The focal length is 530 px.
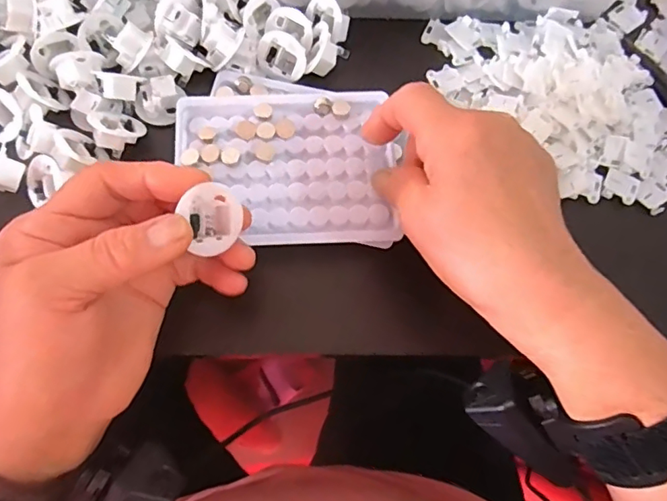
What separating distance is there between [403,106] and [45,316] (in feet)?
0.61

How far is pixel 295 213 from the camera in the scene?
0.30 metres

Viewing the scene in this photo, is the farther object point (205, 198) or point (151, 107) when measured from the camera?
point (151, 107)

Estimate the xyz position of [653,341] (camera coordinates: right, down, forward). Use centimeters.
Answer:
(13.1, 3.7, 22.3)

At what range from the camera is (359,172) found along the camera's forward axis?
31.1cm

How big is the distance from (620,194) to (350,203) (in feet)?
0.55

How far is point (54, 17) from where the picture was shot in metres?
0.31

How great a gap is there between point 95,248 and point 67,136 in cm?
13.2

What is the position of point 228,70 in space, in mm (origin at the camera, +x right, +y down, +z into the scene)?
(-68, -116, 336)

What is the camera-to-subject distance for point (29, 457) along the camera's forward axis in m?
0.22

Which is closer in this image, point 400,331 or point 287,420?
point 400,331

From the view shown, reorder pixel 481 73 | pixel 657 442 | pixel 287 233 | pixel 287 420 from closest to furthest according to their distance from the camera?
1. pixel 657 442
2. pixel 287 233
3. pixel 481 73
4. pixel 287 420

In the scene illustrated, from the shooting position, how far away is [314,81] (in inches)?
13.75

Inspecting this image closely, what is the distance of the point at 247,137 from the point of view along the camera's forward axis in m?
0.31

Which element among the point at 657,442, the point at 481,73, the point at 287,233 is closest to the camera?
the point at 657,442

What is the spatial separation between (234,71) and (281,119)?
2.04 inches

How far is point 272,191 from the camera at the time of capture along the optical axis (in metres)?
0.30

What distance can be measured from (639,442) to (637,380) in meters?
0.03

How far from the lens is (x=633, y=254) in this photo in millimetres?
327

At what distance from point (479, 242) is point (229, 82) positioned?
0.643ft

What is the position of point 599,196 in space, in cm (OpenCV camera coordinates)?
(16.0, -3.3, 32.5)

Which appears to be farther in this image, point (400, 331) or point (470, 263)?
point (400, 331)

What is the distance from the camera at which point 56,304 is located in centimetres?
20.1
